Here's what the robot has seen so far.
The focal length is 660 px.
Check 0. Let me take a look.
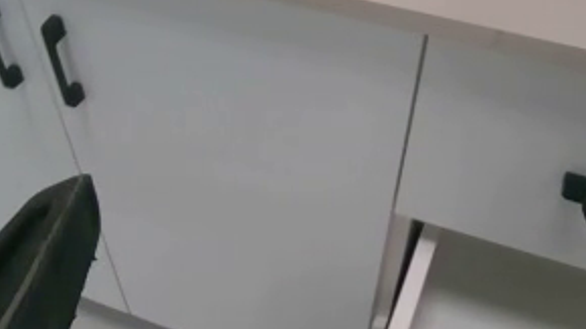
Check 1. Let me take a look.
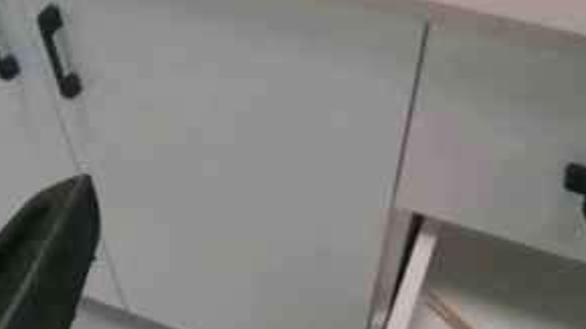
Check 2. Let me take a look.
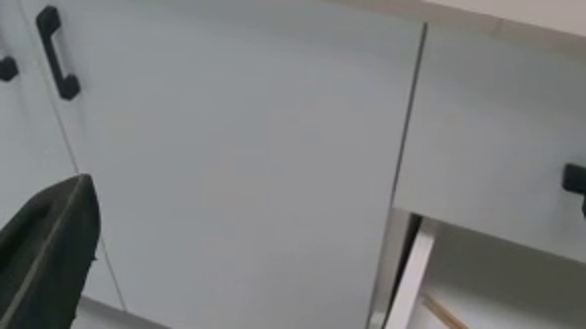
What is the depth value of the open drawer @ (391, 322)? 588 mm
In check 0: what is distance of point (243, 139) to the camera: 645 mm
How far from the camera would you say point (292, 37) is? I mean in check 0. 538 mm
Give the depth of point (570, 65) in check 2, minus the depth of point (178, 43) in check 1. -121 mm
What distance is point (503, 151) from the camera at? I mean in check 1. 544 mm
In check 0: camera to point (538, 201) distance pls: 564 mm
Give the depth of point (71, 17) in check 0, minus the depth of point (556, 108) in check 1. 116 mm
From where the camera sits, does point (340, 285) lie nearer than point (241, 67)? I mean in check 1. no
